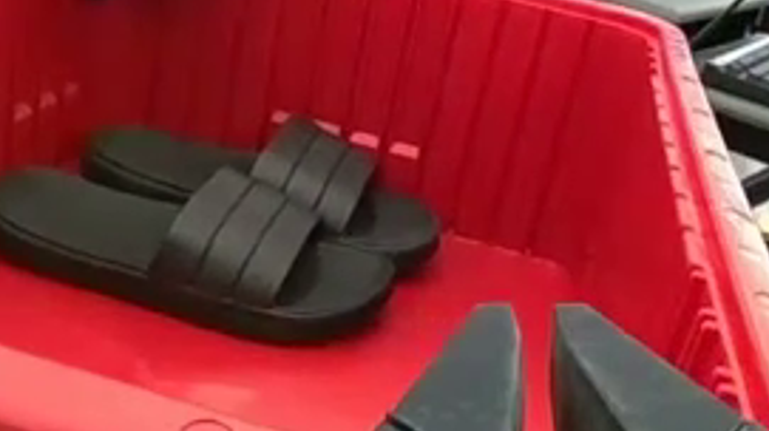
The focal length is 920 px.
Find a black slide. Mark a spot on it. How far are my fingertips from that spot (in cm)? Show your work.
Where the fingertips would meet: pixel (535, 335), depth ≈ 11.0 cm
Black slide: pixel (219, 259), depth ≈ 48.9 cm
Ahead = object depth - fingertip depth = 48.9 - 11.0 = 37.9 cm
Right of the fingertips ≈ -13.2 cm
Down from the fingertips ≈ 2.6 cm
Straight-line distance = sqrt(ahead^2 + right^2 + down^2) = sqrt(37.9^2 + (-13.2)^2 + 2.6^2) = 40.2 cm
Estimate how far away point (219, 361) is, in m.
0.474
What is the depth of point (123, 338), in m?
0.472
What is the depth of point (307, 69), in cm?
64.3
